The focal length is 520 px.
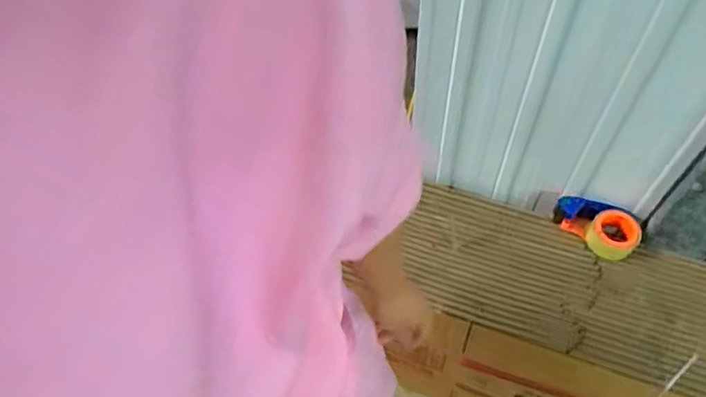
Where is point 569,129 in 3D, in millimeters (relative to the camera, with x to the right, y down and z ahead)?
(459, -146, 1104)

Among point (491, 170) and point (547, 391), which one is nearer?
point (547, 391)

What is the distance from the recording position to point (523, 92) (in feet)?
3.632

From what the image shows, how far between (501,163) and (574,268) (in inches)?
12.18

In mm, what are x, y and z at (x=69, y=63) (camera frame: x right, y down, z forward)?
(-96, -46, 176)

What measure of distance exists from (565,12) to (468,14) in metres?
0.189

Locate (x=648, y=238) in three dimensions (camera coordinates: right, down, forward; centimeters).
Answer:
(56.0, 7.7, 99.0)

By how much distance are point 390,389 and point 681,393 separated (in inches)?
20.80

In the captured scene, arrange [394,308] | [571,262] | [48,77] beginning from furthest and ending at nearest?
[571,262]
[394,308]
[48,77]

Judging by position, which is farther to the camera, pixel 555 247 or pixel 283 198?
pixel 555 247

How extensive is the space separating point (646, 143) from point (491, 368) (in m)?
0.545

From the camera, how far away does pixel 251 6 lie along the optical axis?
16.5 cm

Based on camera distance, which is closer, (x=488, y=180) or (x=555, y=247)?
(x=555, y=247)

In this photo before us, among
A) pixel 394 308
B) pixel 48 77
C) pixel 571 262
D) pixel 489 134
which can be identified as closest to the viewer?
pixel 48 77

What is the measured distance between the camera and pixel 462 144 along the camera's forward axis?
4.038 ft

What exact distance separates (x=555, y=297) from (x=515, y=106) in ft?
1.366

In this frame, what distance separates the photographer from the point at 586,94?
1040mm

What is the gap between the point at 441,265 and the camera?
3.443ft

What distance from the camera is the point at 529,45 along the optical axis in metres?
1.032

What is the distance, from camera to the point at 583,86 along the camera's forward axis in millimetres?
1034

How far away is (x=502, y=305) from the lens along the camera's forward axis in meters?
0.999

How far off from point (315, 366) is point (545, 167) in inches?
37.44

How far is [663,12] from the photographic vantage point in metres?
0.846
